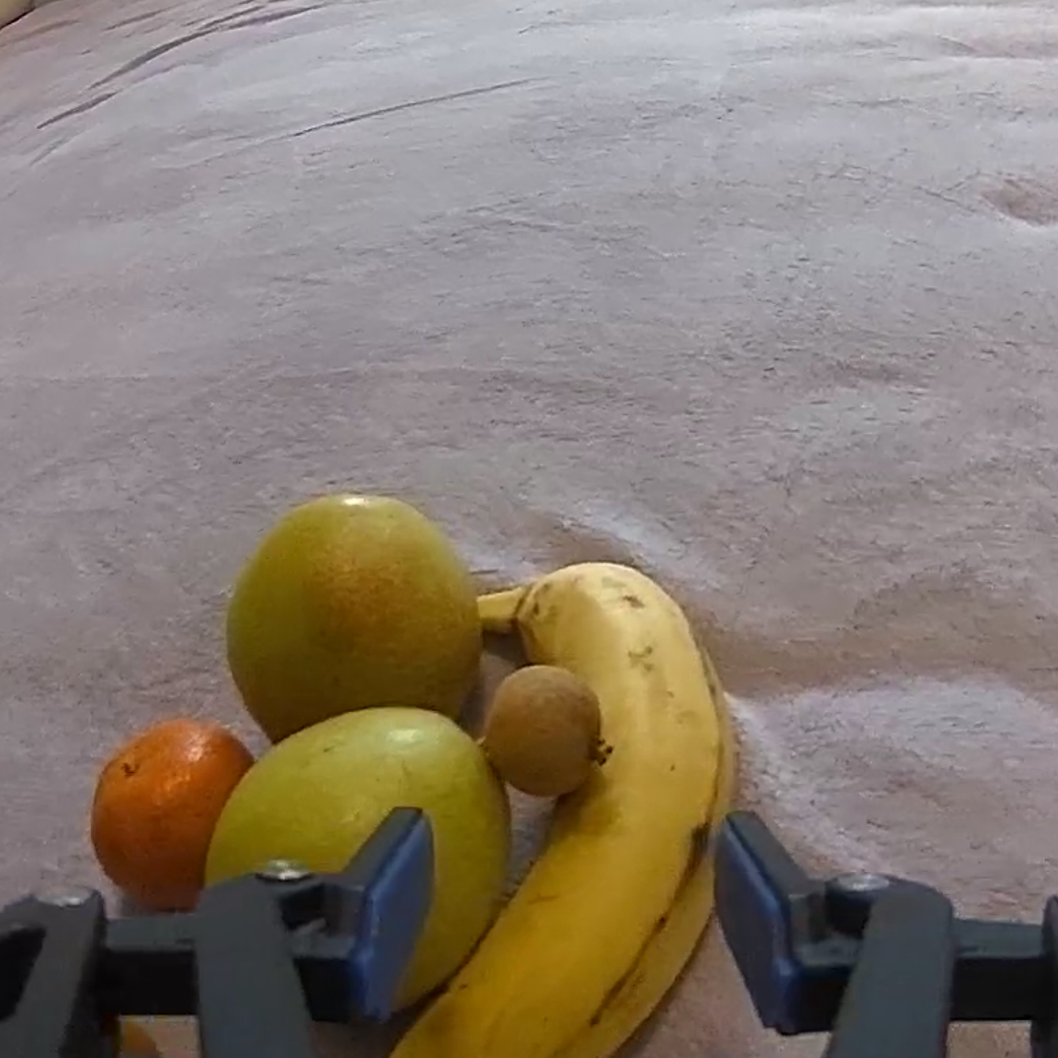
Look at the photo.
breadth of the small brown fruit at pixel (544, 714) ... 0.024 metres
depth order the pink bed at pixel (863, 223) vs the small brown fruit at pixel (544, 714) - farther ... the pink bed
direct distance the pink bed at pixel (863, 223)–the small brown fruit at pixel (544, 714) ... 0.283 metres
